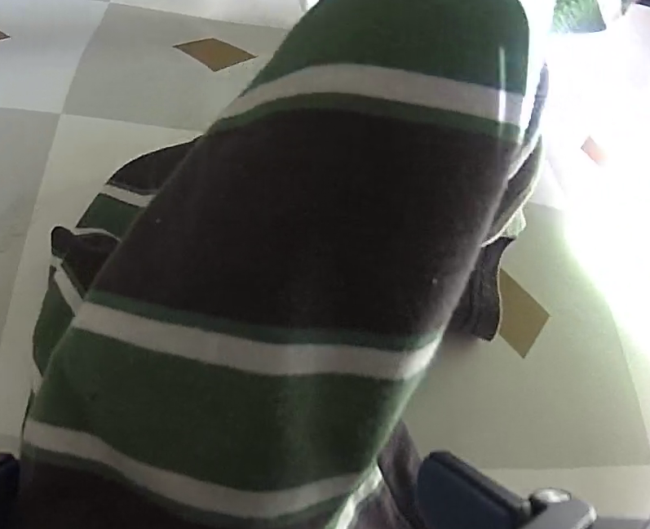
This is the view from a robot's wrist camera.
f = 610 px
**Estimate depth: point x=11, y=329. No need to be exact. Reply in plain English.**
I'd say 231 mm.

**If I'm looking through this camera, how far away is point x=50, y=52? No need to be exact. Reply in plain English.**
355 mm from the camera.

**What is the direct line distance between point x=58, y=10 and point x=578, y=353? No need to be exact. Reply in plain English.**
Around 443 mm.

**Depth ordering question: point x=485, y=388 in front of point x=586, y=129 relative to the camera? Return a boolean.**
true

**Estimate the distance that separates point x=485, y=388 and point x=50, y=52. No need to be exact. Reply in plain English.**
About 335 mm.

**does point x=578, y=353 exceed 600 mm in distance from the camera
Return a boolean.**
false

